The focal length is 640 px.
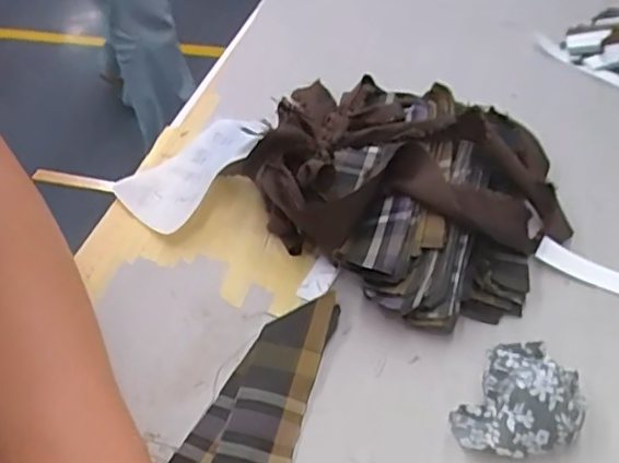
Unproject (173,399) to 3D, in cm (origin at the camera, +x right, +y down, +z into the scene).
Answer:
(-6.4, 7.9, 30.1)

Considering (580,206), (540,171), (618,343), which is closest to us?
(618,343)

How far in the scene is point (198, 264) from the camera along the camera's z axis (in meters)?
0.36

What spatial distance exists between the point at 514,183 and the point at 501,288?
0.08 meters

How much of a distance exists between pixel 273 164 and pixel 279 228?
3.8 centimetres

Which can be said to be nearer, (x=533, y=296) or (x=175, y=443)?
(x=175, y=443)

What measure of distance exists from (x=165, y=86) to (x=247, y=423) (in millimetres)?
1139

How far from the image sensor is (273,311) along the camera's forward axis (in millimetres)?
335

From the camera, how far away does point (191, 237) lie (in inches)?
14.57

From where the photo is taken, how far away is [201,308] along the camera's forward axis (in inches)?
13.28

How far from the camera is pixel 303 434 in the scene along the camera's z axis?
0.942 ft

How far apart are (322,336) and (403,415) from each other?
55 mm

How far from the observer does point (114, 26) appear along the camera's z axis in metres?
1.28

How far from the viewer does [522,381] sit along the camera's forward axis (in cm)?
27.1

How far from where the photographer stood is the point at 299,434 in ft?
0.94

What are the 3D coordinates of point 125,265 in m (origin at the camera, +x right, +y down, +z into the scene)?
(-0.104, 0.019, 0.363)

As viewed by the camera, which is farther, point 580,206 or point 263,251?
point 580,206

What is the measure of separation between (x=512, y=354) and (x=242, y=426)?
124mm

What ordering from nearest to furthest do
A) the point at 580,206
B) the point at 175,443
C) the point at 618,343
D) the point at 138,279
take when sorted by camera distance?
the point at 175,443, the point at 618,343, the point at 138,279, the point at 580,206

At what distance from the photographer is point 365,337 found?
32.7cm

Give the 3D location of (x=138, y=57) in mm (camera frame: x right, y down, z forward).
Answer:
(-349, -356, 1310)

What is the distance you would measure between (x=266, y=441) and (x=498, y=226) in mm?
170

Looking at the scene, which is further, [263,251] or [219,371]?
[263,251]
